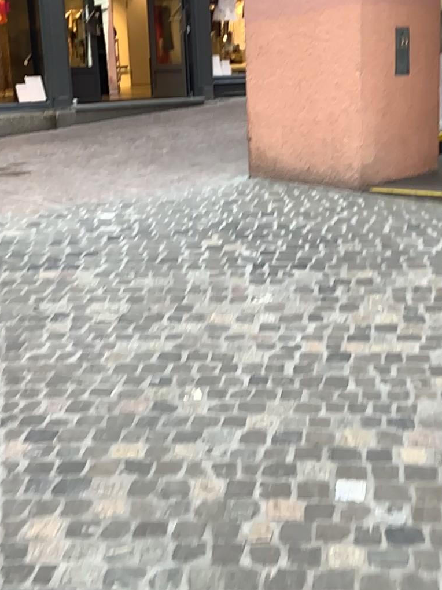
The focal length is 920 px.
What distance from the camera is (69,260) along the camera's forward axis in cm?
474

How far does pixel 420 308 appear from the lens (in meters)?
3.84

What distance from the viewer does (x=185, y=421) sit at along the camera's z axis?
3.04m

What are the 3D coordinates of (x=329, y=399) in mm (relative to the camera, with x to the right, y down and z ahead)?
(368, 356, 3118)

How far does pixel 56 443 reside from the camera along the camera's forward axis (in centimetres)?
297

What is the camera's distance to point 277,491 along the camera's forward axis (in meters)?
2.62

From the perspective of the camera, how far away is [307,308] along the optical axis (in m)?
3.90

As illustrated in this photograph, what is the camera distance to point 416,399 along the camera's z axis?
3.08 metres

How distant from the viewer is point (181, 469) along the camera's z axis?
2770 millimetres

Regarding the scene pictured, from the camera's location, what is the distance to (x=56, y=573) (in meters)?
2.36
